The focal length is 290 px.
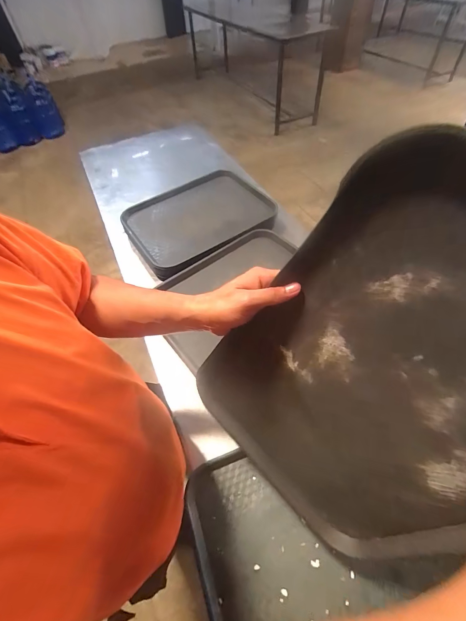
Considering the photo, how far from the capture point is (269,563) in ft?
1.511

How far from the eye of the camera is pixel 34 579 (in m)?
0.191

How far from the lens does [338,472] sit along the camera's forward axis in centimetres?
37.9

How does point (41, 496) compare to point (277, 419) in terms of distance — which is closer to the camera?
point (41, 496)

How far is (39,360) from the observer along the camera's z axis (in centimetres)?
23.1

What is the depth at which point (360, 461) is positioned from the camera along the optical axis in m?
0.361

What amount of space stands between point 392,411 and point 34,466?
33.8 centimetres

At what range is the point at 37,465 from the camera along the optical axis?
0.692ft

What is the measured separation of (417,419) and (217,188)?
95.8 centimetres

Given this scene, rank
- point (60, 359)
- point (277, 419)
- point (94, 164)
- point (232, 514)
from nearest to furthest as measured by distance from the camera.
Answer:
1. point (60, 359)
2. point (277, 419)
3. point (232, 514)
4. point (94, 164)

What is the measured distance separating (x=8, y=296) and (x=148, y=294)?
0.169m

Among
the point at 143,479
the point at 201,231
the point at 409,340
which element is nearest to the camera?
the point at 409,340

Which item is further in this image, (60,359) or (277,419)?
(277,419)

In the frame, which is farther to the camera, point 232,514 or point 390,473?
point 232,514

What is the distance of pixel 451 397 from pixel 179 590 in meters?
1.316

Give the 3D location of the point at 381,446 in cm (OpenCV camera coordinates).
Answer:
(17.5, 16.1, 34.1)

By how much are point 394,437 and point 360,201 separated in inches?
10.30

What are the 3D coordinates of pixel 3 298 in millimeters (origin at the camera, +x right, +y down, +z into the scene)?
(-182, -10, 228)

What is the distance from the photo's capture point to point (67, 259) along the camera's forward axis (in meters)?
0.369

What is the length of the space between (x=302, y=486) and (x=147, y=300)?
1.131 ft

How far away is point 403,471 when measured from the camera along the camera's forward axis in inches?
12.92

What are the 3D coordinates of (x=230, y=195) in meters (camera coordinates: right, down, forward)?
(-0.007, -0.405, 1.016)

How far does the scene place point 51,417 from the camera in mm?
231
